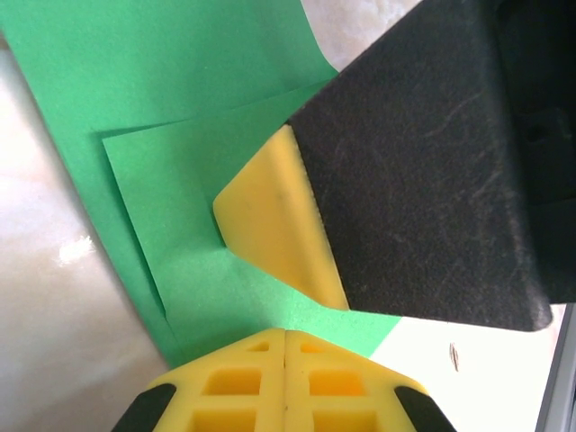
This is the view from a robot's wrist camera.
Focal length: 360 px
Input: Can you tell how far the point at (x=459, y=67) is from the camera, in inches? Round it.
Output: 2 inches
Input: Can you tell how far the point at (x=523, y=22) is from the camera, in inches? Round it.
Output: 2 inches
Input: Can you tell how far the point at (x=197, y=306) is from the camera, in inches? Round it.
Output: 3 inches
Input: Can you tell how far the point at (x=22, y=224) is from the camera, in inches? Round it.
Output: 3 inches
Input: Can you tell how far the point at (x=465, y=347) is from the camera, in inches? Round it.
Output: 7 inches
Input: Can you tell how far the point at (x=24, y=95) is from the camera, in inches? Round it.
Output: 3 inches
